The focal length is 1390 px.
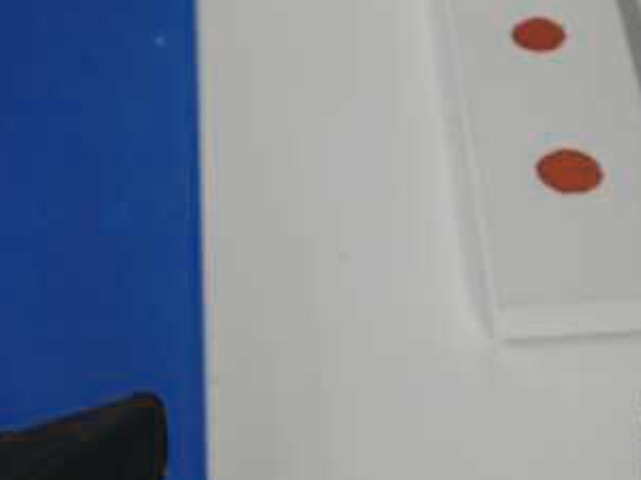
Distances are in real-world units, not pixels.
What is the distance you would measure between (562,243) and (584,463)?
0.219 ft

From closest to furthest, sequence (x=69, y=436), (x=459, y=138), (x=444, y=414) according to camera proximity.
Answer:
1. (x=69, y=436)
2. (x=444, y=414)
3. (x=459, y=138)

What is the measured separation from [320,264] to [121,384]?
0.225ft

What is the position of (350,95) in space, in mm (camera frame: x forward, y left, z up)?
(462, -10, 47)

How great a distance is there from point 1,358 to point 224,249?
0.235ft

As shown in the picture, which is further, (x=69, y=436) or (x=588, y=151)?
(x=588, y=151)

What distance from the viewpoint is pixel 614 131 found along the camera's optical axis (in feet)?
1.386

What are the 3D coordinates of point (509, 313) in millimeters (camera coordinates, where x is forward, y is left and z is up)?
(384, -52, -20)

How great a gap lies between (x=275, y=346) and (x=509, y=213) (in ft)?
0.258

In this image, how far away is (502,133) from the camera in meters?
0.427

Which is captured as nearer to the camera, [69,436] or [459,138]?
[69,436]

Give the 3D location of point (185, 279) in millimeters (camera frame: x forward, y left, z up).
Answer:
(417, 40, -12)

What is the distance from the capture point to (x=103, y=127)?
0.459 m

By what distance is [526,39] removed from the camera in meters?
0.451

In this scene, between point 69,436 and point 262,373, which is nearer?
point 69,436

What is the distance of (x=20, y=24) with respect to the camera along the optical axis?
49.5 cm

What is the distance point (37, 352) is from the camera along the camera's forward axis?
400mm

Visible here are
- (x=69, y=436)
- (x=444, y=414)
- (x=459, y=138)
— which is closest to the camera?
(x=69, y=436)

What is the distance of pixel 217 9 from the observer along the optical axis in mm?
495

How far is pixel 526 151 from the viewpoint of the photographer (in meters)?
0.420

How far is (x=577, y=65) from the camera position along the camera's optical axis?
0.442 metres
